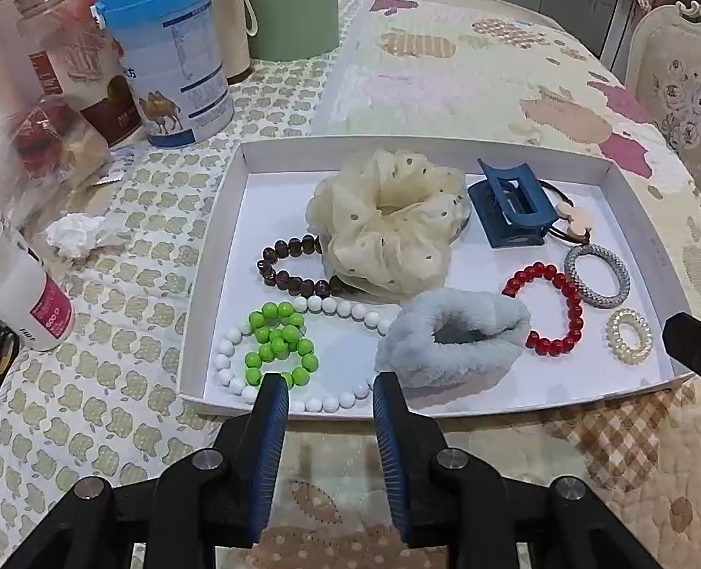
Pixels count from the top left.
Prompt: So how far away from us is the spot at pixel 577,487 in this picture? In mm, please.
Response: I'd say 63 millimeters.

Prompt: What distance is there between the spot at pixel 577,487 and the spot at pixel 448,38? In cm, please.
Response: Best guess: 61.1 centimeters.

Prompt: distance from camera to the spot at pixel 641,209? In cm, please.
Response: Around 26.6 centimeters.

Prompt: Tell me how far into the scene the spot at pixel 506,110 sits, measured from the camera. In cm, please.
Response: It's about 38.7 centimeters away.

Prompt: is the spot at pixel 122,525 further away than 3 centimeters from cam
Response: Yes.

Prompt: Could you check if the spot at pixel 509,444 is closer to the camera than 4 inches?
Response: No.

